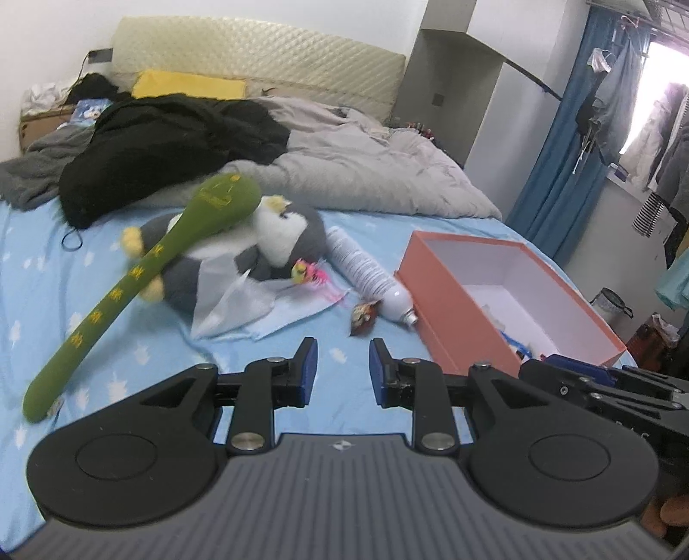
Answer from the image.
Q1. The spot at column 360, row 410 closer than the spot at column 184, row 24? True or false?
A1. True

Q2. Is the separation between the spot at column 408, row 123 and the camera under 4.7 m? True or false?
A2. True

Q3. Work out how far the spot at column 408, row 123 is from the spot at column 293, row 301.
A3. 2.02 m

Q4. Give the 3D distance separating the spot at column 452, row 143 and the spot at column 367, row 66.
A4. 0.79 m

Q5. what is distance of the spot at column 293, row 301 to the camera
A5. 0.49 m

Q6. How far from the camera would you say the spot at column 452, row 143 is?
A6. 2.06 m

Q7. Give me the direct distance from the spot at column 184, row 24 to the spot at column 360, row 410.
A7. 2.00 m

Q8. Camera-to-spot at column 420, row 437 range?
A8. 0.06 m

